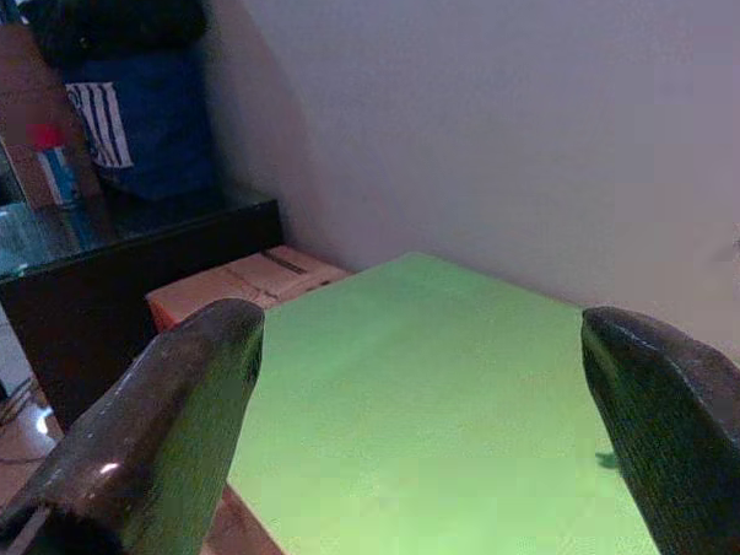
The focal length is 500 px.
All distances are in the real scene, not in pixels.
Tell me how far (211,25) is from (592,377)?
107.5 centimetres

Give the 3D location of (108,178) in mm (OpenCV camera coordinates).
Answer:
(-554, -209, 1070)

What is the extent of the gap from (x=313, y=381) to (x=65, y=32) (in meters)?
0.84

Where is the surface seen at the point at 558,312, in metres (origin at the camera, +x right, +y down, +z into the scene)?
(0.233, 0.044, 0.607)

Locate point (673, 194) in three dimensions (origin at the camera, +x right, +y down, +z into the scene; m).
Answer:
(0.305, -0.083, 0.491)

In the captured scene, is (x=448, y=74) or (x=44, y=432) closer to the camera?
(x=448, y=74)

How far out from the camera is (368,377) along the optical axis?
0.51 m

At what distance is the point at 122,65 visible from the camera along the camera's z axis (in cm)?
95.6

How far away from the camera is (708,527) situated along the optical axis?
0.211 feet

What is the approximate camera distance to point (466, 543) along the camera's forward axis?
0.34 m

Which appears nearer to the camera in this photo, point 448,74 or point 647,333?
point 647,333

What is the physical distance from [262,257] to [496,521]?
732 millimetres

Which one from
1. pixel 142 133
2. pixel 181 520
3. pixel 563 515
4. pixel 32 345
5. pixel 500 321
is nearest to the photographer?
pixel 181 520

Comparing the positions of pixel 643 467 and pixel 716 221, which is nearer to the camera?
pixel 643 467

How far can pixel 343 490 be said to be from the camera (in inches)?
15.30

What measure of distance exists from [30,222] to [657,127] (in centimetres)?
104.2

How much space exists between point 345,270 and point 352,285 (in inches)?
9.86

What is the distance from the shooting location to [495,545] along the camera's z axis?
1.119 ft

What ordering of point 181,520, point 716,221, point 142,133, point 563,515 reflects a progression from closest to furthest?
point 181,520 < point 563,515 < point 716,221 < point 142,133

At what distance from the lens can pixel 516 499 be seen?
373mm

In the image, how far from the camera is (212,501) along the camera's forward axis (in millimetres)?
80

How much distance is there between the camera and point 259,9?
85.6 centimetres

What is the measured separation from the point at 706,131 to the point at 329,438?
1.460 ft
